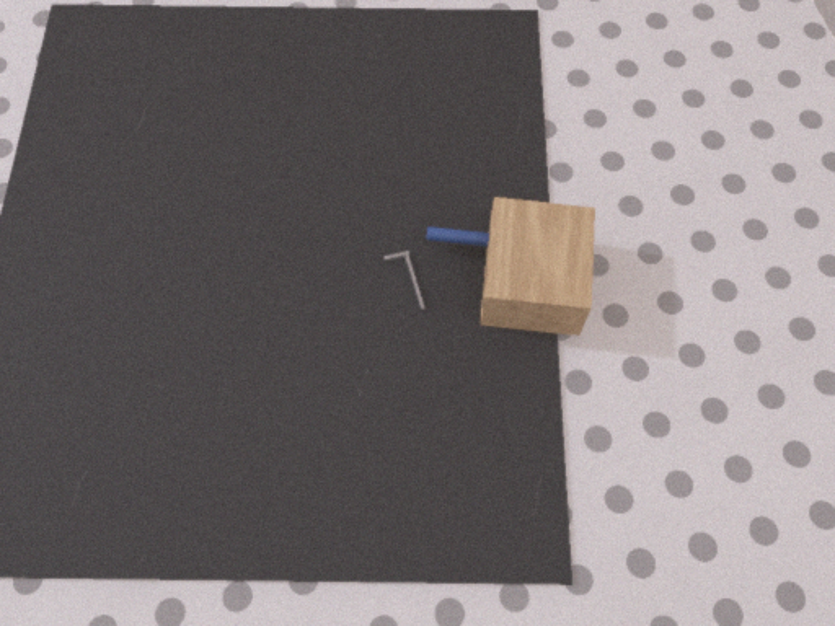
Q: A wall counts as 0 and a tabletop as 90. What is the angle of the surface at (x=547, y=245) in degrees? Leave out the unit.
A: 90
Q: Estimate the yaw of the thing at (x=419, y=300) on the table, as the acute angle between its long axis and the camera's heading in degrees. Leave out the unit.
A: 16
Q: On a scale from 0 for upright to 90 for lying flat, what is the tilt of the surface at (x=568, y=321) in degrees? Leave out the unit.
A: 0
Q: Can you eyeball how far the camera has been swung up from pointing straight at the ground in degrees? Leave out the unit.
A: 25
